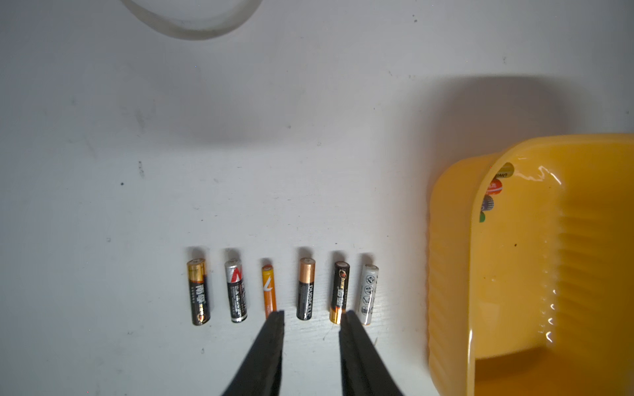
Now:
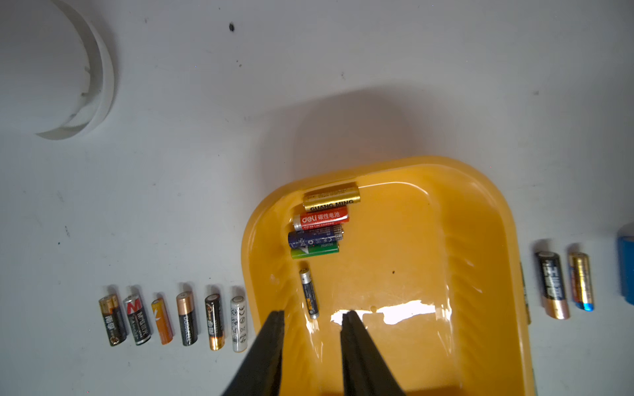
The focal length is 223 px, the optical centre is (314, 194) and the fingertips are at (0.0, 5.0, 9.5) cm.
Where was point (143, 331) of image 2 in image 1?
[244, 304]
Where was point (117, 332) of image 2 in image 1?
[205, 307]
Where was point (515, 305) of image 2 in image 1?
out of view
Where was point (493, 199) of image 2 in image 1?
out of view
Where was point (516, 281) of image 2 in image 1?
out of view
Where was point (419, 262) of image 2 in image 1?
[536, 237]
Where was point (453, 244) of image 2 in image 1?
[569, 223]
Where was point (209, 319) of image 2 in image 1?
[339, 288]
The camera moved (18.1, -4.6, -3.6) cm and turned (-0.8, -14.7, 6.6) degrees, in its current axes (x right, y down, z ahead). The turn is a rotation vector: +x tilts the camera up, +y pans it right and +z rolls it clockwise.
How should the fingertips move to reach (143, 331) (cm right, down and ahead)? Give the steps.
In image 1: (244, 304)
Lens distortion: small
Without the rotation = (244, 304) rotated by (0.8, 14.7, -6.6) degrees = (316, 300)
Shift in x = 316 - 143 = 173 px
Pixels from centre = 316 - 314 = 2 px
Depth = (focal length * move right - pixels from centre * move ahead) / shift = (223 * 18.1 - 2 * (-3.6)) / 173 = (4036.3 - (-7.2)) / 173 = 4043.5 / 173 = 23.4 cm
Right of the camera ≈ -18.1 cm
Down from the camera ≈ 13.5 cm
From the fingertips = (right, down, depth) - fingertips = (-18.1, 13.5, 23.4) - (0.0, 5.0, 9.5) = (-18.1, 8.5, 13.9) cm
Between the fingers? no
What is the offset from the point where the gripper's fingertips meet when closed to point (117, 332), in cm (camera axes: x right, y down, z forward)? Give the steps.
In image 1: (205, 307)
Lens distortion: small
Without the rotation = (205, 307) rotated by (0.8, 14.7, -6.6) degrees = (282, 302)
Shift in x = 282 - 117 = 165 px
Pixels from centre = 282 - 314 = -32 px
Depth = (focal length * move right - pixels from centre * move ahead) / shift = (223 * 18.1 - (-32) * (-3.6)) / 165 = (4036.3 - 115.2) / 165 = 3921.1 / 165 = 23.8 cm
Right of the camera ≈ -21.1 cm
Down from the camera ≈ 13.9 cm
From the fingertips = (right, down, depth) - fingertips = (-21.1, 13.9, 23.8) - (0.0, 5.0, 9.5) = (-21.1, 8.9, 14.3) cm
Between the fingers? no
